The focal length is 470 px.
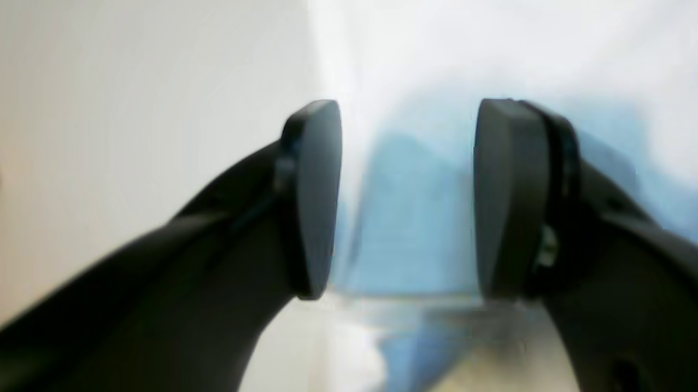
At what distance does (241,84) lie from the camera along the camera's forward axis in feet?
0.727

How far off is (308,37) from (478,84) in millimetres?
82

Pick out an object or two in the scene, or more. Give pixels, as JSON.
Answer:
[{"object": "t-shirt", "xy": [596, 18]}]

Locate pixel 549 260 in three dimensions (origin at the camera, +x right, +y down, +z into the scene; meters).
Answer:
(0.037, 0.012, 0.083)

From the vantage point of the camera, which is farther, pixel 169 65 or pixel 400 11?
pixel 169 65

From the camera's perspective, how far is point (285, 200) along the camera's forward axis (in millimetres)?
90

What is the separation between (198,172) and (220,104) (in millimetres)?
34

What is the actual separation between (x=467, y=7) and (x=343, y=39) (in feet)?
0.181

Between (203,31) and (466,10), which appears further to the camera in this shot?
(203,31)

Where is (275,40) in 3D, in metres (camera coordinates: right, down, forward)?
(-0.032, -0.070, 0.212)

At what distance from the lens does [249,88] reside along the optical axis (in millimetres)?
218

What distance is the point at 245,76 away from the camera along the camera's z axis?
0.220 m

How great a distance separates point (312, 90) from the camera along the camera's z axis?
0.197m

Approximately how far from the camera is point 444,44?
0.542 feet

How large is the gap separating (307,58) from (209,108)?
6.0 centimetres

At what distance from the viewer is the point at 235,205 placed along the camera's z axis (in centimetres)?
8.8

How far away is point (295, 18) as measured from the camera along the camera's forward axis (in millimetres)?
206
